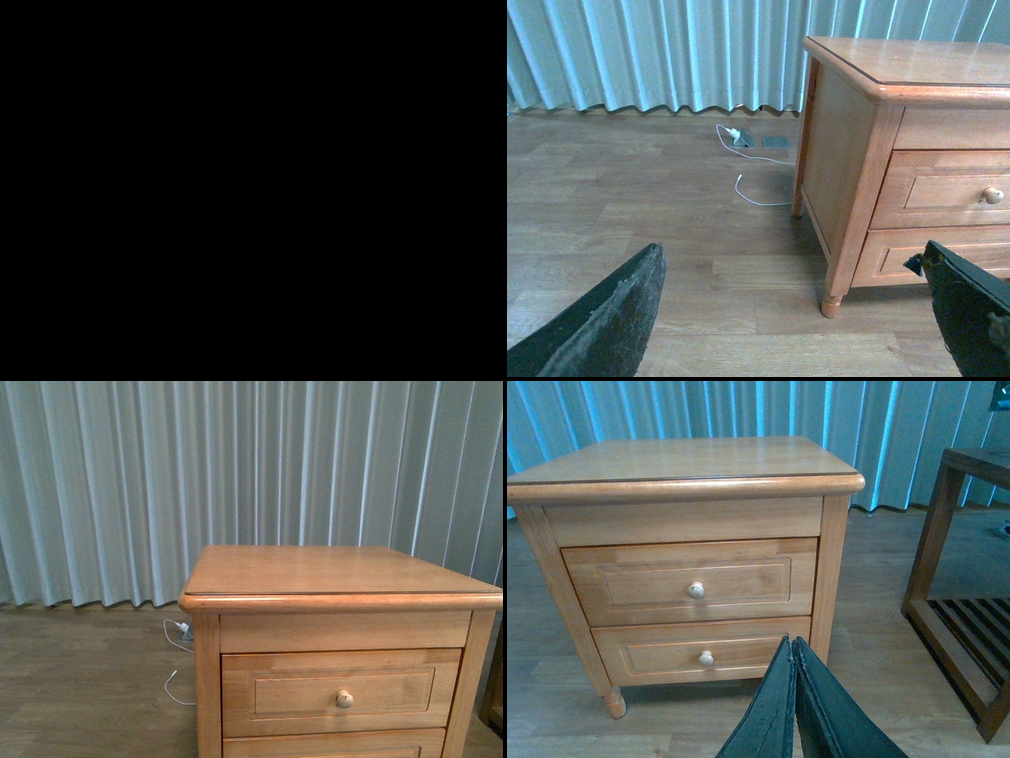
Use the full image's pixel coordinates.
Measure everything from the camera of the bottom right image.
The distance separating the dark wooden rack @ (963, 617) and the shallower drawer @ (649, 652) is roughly 85.1 cm.
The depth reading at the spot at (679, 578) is 47.6 cm.
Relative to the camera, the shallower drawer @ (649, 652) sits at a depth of 55.1 cm.
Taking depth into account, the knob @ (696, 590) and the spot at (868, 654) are 54.6 cm apart.
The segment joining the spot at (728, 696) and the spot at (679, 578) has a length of 34.9 cm.
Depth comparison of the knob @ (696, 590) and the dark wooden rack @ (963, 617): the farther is the dark wooden rack.
